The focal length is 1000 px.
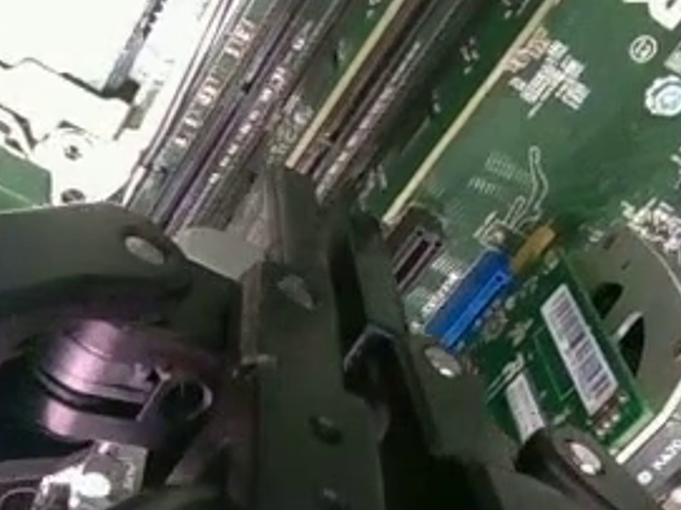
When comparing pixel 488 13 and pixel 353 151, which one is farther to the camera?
pixel 353 151

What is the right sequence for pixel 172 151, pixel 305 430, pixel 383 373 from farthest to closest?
pixel 172 151, pixel 383 373, pixel 305 430

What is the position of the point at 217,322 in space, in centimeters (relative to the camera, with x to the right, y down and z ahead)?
(-1.5, 0.8, 12.2)

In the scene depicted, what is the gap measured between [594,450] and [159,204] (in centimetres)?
11.5

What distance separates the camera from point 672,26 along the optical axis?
201 millimetres

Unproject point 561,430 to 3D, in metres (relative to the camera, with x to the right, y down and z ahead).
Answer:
(0.028, 0.023, 0.131)

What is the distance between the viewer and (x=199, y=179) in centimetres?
21.1

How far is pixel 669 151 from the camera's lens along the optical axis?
0.701ft

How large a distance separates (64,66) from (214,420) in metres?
0.11

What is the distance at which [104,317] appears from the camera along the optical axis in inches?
4.19

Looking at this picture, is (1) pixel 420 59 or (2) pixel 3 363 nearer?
(2) pixel 3 363

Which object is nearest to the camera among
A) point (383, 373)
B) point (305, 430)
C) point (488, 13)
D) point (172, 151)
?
point (305, 430)

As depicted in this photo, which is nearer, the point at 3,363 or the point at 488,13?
the point at 3,363

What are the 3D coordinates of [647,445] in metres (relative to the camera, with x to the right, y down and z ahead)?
(0.048, 0.030, 0.162)

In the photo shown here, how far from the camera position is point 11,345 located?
0.10 meters

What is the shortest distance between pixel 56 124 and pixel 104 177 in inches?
0.61

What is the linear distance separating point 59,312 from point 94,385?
1.4 centimetres

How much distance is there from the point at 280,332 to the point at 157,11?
0.10 metres

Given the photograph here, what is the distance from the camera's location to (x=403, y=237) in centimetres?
21.2

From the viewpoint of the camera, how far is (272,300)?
4.81 inches

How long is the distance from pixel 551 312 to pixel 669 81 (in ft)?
0.17

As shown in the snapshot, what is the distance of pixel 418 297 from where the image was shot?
0.23 meters

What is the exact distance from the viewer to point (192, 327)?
117 mm
